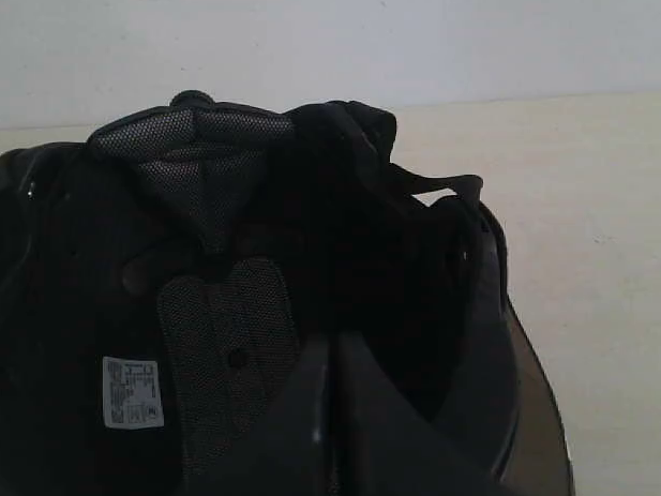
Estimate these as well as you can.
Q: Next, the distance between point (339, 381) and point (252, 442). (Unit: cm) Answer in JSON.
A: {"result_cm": 2.5}
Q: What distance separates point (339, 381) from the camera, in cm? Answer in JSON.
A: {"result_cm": 9.7}
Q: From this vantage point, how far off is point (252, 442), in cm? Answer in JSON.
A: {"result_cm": 7.6}
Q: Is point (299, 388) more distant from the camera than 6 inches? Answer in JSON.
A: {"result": false}
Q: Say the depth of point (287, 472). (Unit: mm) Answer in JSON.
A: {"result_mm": 67}
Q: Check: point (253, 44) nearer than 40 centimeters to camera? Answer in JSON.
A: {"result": false}
